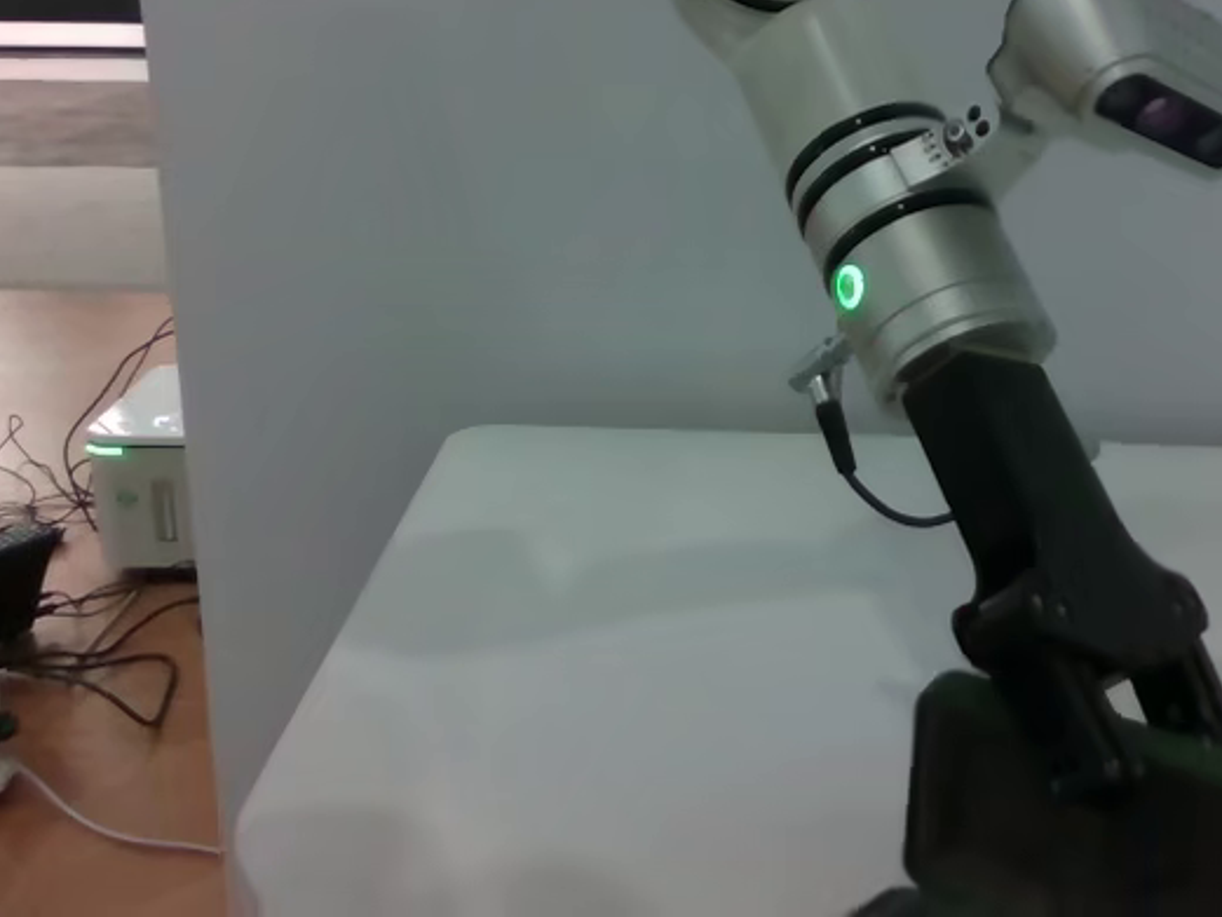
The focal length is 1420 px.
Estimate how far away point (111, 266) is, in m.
4.021
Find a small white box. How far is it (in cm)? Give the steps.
Pixel: (144, 470)
Opposite edges: (130, 388), (146, 573)
Span in pixels = sqrt((146 - 130)^2 + (573 - 388)^2) = 186 px
True span: about 31.9 cm
Depth = focal length * true span / span in pixels = 1420 * 31.9 / 186 = 243.5 cm
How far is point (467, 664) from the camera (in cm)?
56.1
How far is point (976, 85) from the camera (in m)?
0.774
